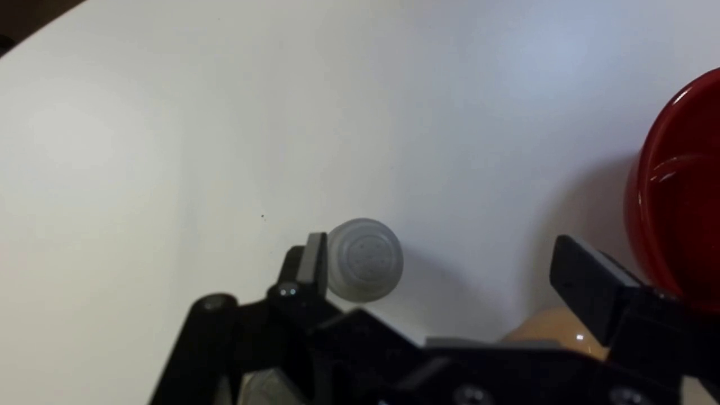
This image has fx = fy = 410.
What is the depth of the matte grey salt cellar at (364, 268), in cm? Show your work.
True size: about 4.0 cm
Endpoints: (364, 218), (365, 302)
Apparent size = sqrt((365 - 364)^2 + (302 - 218)^2) = 84 px
Distance = focal length * true size / apparent size = 410 * 4.0 / 84 = 19.5 cm
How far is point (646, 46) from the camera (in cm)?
28.1
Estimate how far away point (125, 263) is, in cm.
24.6
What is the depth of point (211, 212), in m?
0.252
